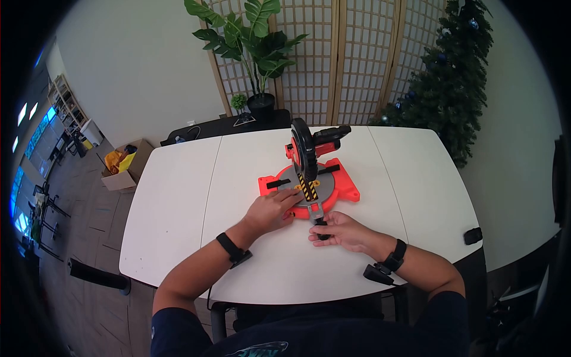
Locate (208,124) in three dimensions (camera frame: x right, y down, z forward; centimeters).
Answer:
(-61.7, -43.9, 125.7)

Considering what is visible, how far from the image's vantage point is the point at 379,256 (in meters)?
0.313

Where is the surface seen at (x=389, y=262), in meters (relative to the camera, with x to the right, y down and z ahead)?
(0.204, 0.164, 0.304)

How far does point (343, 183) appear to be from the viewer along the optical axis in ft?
1.548

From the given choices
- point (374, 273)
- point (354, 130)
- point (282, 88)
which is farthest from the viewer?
point (282, 88)

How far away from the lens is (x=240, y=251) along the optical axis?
14.08 inches

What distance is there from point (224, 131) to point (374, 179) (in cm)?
101.9

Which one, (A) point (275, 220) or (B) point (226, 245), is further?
(A) point (275, 220)

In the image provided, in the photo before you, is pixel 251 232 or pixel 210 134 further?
pixel 210 134

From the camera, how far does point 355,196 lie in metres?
0.457

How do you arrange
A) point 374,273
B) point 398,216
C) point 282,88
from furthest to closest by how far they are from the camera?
point 282,88 → point 398,216 → point 374,273

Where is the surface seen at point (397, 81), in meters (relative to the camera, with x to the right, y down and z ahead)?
(0.809, -0.750, 1.044)

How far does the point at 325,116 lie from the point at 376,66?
1.858 ft

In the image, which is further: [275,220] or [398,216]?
[398,216]

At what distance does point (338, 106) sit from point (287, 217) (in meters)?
1.097

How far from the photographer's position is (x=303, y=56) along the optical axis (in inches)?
37.06

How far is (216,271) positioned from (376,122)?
1305 millimetres

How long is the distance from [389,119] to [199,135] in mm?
1340

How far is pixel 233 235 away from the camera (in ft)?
1.180

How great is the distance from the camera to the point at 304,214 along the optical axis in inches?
17.49

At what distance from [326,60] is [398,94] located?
658mm

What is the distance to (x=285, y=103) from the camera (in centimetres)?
124.0

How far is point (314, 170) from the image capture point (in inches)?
14.02
